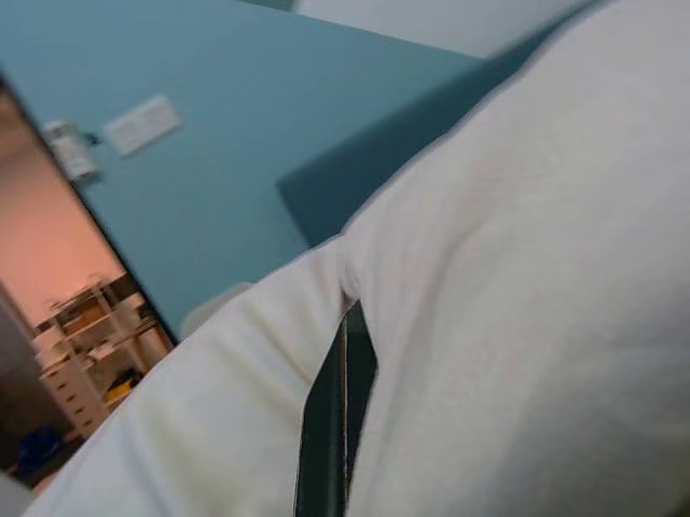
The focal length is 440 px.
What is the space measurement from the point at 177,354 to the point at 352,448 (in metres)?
0.075

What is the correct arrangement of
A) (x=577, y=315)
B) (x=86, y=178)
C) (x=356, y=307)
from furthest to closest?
(x=86, y=178) > (x=356, y=307) > (x=577, y=315)

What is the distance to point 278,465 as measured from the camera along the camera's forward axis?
0.303ft

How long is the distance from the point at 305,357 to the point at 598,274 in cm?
6.9

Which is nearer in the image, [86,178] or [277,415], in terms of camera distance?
[277,415]

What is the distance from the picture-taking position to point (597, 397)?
0.056m

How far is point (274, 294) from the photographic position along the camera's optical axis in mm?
125

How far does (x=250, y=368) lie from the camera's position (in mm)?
108

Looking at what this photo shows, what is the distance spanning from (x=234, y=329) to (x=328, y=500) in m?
0.064

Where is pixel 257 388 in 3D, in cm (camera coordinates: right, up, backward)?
(-2.1, -3.2, -10.4)

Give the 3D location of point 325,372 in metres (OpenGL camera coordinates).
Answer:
(-0.004, -0.021, -0.077)

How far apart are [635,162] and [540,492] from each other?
0.051 metres

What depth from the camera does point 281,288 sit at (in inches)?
5.01

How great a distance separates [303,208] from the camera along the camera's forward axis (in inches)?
33.75

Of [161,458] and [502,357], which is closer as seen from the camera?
[502,357]

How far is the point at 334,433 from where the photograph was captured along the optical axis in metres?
0.069

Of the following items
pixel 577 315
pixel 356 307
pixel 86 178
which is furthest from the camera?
pixel 86 178

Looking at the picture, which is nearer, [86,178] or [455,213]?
[455,213]

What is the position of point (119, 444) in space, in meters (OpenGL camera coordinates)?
(-0.054, -0.046, -0.105)

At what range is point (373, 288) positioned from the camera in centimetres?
8.2

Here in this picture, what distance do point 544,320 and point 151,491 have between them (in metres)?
0.085

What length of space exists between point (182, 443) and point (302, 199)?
2.540 ft

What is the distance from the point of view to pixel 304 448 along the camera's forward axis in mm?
71
